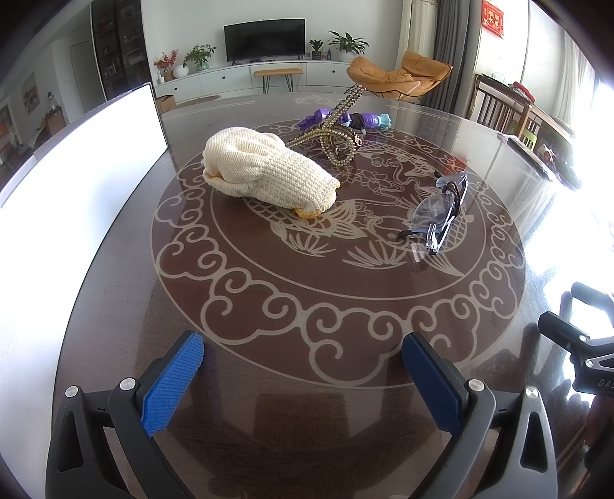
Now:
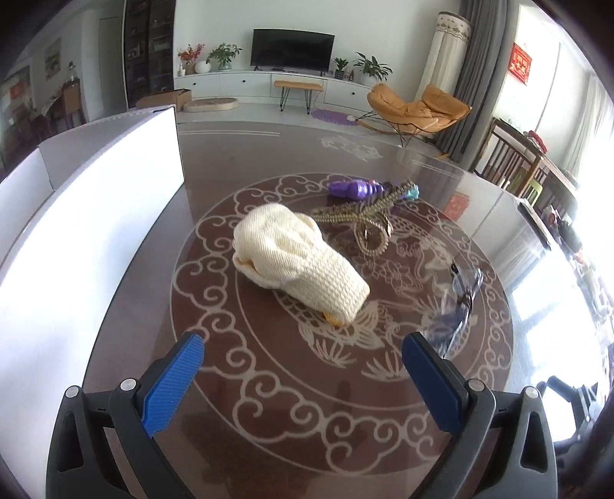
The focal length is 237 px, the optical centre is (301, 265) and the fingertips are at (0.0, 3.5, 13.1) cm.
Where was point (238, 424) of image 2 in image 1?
[205, 326]
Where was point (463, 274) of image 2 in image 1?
[446, 177]
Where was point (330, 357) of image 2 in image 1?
[305, 248]
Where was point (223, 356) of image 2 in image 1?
[194, 261]
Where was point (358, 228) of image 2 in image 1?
[325, 142]
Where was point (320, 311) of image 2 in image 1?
[290, 207]
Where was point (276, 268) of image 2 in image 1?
[238, 167]
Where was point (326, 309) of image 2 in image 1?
[295, 202]
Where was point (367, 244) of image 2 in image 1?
[338, 157]
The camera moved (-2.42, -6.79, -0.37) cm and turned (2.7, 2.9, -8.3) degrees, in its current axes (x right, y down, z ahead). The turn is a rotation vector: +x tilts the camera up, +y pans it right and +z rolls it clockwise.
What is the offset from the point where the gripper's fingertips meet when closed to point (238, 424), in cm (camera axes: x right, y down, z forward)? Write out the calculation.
Match in image 1: (205, 326)
Lens distortion: too large to triangulate
Depth by eye ≈ 12.0 cm
Right of the camera ≈ -3.9 cm
Down from the camera ≈ 9.9 cm
From the fingertips = (right, down, depth) - fingertips = (-3.9, 9.9, 12.0) - (0.0, 3.5, 13.1) = (-3.9, 6.4, -1.1) cm
Would closing now pinch that exact spot? no
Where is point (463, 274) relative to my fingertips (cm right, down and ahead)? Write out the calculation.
Match in image 1: (446, 177)
Lens distortion: too large to triangulate
Depth by eye ≈ 19.9 cm
Right of the camera ≈ 16.5 cm
Down from the camera ≈ 0.9 cm
From the fingertips = (right, down, depth) - fingertips = (16.5, 0.9, 19.9) - (0.0, 3.5, 13.1) = (16.5, -2.6, 6.8) cm
Would closing now pinch that exact spot? no
